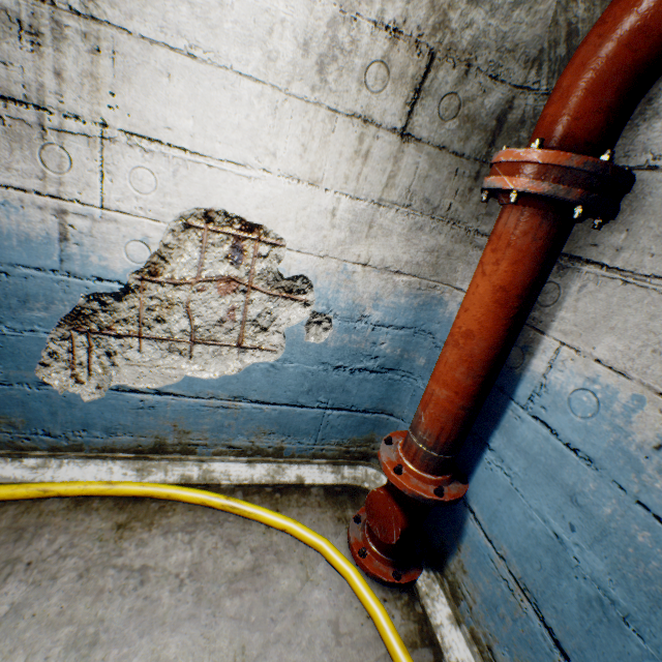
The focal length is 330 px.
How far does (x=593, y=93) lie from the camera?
1092mm

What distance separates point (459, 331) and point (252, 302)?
1.07 metres

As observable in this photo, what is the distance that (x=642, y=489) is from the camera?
105 centimetres

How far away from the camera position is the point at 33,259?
4.95 ft

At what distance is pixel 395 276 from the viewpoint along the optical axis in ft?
6.39

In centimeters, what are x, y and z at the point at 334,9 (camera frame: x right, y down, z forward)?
(1, -127, 131)

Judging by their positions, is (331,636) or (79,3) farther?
(331,636)

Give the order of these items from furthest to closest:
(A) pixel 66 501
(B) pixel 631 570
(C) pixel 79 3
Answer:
(A) pixel 66 501 > (C) pixel 79 3 > (B) pixel 631 570

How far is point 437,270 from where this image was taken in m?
1.99

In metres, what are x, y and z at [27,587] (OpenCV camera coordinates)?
(-1.35, 1.14, 1.47)

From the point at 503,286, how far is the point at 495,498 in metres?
1.01

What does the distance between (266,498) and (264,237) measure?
5.48 ft

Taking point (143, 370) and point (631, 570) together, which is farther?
point (143, 370)

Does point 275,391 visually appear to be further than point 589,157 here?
Yes

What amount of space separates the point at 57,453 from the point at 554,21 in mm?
3217

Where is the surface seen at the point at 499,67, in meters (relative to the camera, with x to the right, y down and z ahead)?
(0.76, -1.19, 1.50)

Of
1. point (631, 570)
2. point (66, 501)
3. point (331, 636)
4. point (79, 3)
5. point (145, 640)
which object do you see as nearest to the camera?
point (631, 570)

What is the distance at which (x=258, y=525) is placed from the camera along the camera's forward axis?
2.01 meters

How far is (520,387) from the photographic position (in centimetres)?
153

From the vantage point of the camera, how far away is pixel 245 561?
1.81 metres

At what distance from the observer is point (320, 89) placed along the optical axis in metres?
1.46

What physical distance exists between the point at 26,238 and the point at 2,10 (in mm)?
804

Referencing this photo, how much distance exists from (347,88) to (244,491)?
7.74 feet
